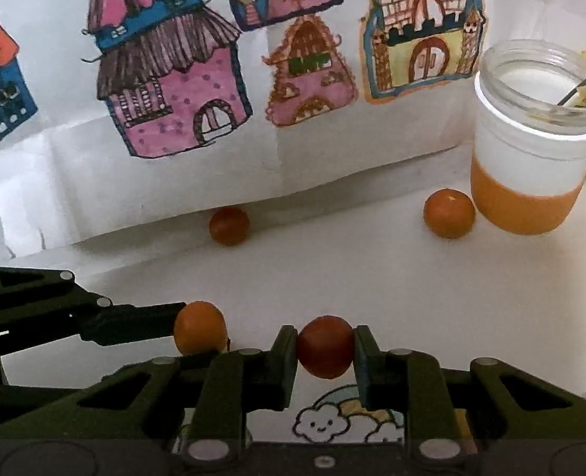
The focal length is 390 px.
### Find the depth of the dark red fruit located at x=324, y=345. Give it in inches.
5.2

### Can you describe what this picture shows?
A black gripper holds a small reddish ball-like object over a white surface, with similar round objects, a jar with an orange lower part, and a white sheet printed with colorful cartoon houses nearby.

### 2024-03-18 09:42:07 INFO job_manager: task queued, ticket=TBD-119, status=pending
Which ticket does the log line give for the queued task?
TBD-119

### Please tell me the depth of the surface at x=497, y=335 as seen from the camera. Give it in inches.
7.5

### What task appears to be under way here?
A gripper seems to be picking up small round reddish objects.

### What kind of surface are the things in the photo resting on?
A plain white surface

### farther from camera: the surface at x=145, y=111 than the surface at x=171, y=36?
Yes.

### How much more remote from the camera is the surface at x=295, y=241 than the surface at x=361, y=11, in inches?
3.3

